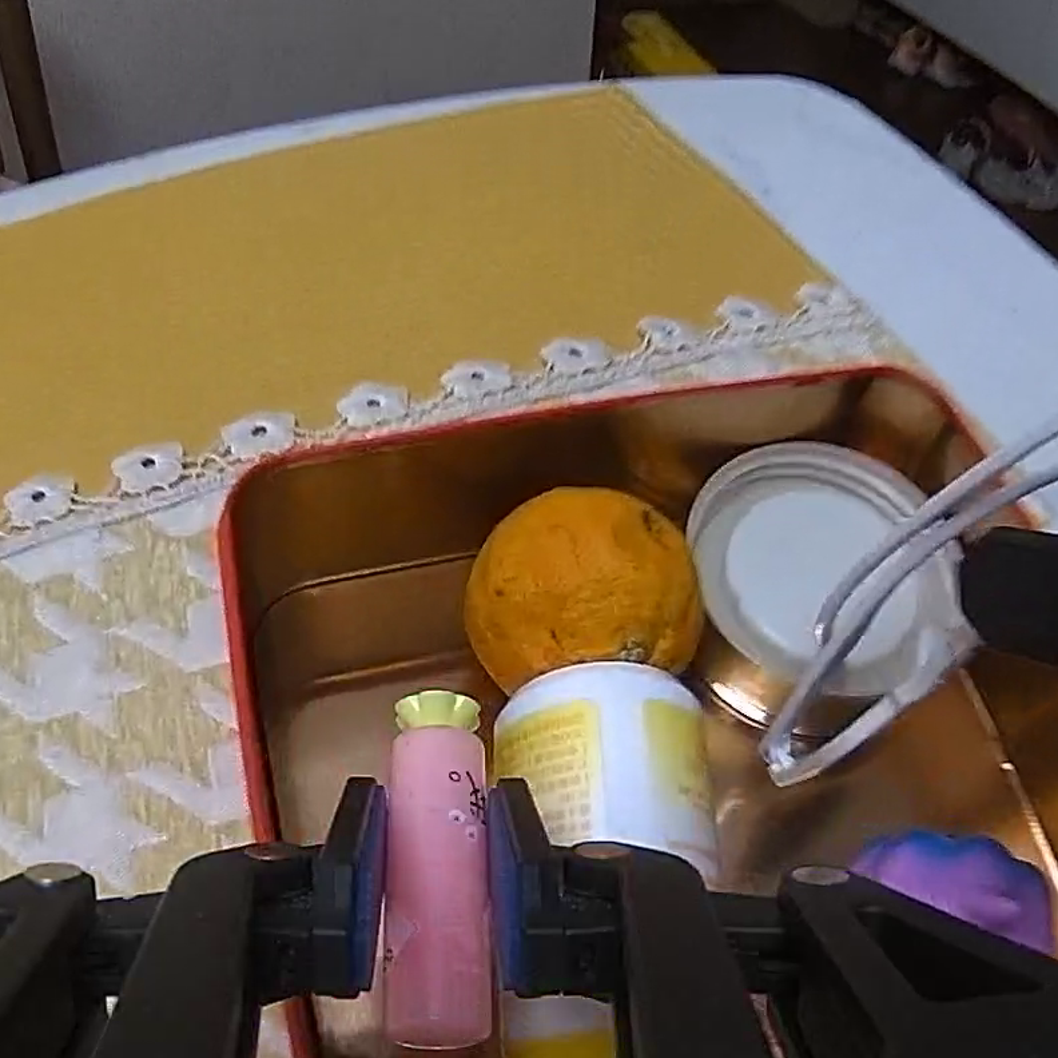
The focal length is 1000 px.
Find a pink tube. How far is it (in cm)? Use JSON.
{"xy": [440, 979], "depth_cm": 13.5}
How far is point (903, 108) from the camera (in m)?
1.960
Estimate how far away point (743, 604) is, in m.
0.238
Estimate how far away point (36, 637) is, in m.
0.263
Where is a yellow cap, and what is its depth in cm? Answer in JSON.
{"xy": [432, 708], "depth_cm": 16.8}
